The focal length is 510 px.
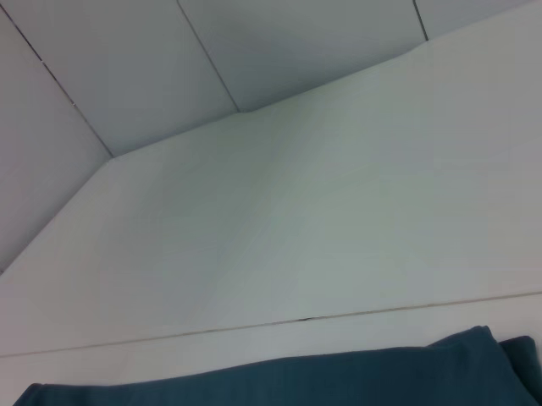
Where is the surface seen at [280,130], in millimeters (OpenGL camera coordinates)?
(9, 127, -866)

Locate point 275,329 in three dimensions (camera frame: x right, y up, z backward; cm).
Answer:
(0.0, -11.6, -47.9)

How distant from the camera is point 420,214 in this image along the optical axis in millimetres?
513

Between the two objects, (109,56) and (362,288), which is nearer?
(362,288)

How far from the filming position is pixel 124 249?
786 millimetres

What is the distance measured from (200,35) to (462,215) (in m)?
0.650

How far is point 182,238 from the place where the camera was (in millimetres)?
721

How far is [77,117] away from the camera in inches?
46.12

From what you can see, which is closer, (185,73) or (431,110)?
(431,110)

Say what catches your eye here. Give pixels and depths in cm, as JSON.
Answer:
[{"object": "wall", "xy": [255, 51], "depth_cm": 93.8}]

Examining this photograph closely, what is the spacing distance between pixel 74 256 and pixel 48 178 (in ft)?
1.044

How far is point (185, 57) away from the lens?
0.989 meters

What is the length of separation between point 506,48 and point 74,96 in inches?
34.42

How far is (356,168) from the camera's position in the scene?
2.114 ft

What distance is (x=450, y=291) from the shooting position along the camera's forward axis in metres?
0.415

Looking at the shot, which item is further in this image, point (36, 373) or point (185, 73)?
point (185, 73)

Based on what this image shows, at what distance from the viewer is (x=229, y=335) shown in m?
0.504

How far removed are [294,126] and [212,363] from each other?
0.473 meters
